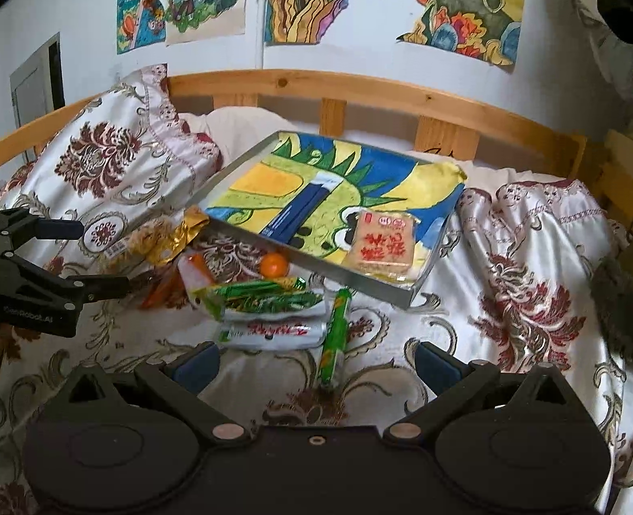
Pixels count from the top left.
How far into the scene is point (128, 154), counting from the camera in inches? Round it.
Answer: 19 inches
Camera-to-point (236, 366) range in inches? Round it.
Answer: 9 inches
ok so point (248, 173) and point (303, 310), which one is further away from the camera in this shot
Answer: point (248, 173)
